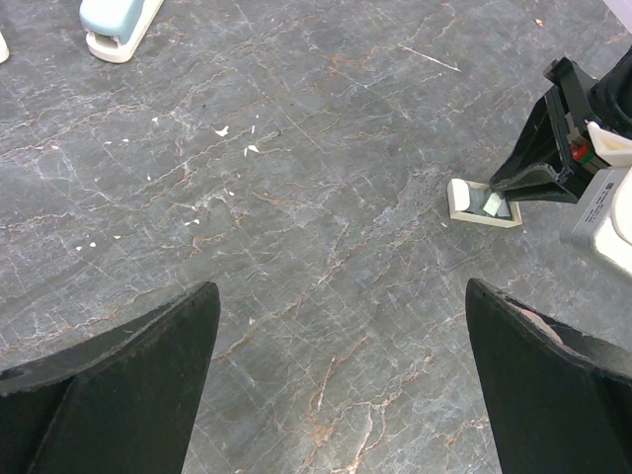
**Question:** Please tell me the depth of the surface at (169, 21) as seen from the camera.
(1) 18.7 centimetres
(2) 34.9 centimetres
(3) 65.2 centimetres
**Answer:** 2

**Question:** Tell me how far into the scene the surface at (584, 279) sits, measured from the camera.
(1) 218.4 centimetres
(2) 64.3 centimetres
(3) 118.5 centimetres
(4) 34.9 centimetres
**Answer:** 4

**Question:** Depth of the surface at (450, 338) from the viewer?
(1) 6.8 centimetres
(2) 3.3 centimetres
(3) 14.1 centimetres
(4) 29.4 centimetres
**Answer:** 4

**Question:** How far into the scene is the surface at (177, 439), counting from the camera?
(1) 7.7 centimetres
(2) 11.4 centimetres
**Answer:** 2

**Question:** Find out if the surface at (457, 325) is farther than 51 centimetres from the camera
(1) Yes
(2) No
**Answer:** 2

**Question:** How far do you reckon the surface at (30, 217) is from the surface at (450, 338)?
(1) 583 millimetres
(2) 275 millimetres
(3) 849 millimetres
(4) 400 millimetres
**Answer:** 2

